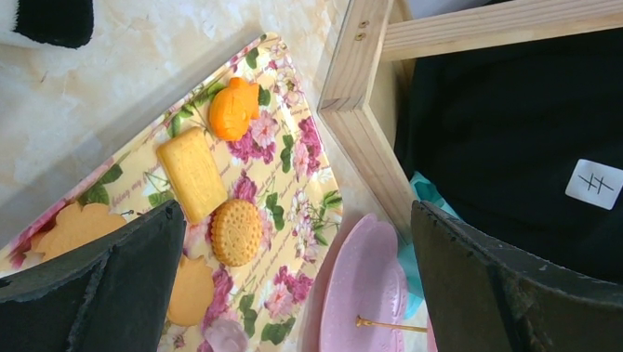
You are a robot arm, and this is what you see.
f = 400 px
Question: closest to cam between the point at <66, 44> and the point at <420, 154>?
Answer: the point at <66, 44>

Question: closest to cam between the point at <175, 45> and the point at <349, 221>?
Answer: the point at <175, 45>

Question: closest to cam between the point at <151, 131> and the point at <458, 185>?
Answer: the point at <151, 131>

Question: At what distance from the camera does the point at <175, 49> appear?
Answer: approximately 0.256 metres

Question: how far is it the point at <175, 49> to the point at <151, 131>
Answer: approximately 0.064 metres

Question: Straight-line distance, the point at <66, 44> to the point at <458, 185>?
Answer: approximately 0.542 metres

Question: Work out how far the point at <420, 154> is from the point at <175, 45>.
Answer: approximately 0.482 metres

